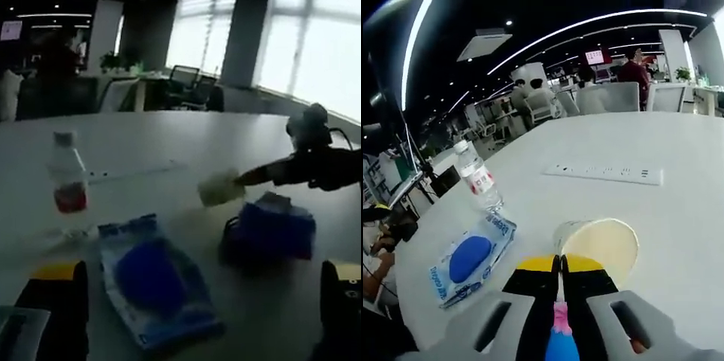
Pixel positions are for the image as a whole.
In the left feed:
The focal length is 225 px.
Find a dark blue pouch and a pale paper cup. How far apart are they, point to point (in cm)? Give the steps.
Dark blue pouch: pixel (270, 227), depth ≈ 33.4 cm
Pale paper cup: pixel (219, 190), depth ≈ 41.5 cm
Gap across the image ≈ 9.2 cm
Depth gap = 41.5 - 33.4 = 8.1 cm
Distance = √(gap across the image² + depth gap²) = √(9.2² + 8.1²) = 12.3 cm
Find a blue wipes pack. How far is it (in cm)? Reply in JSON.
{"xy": [151, 285], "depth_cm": 24.8}
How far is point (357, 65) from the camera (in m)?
1.677
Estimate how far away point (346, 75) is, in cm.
179.7
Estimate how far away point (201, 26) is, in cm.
327.3
